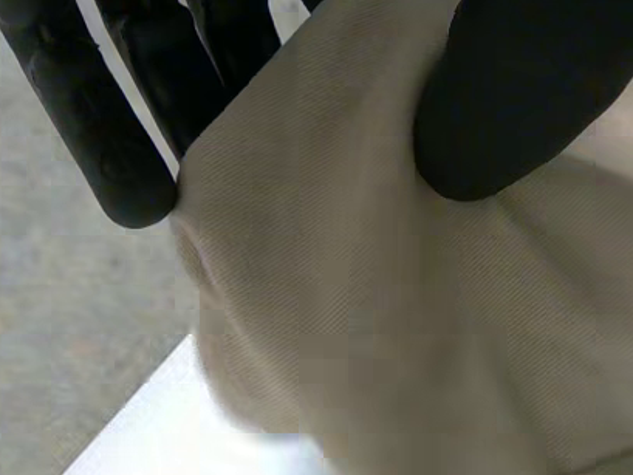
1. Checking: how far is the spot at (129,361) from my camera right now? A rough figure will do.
570mm.
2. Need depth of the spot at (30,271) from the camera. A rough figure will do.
It's roughly 525mm from the lens.
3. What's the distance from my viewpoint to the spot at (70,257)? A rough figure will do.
About 539mm.
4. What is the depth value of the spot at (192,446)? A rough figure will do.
444mm.
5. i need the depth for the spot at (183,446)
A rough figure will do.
It's 452mm away.
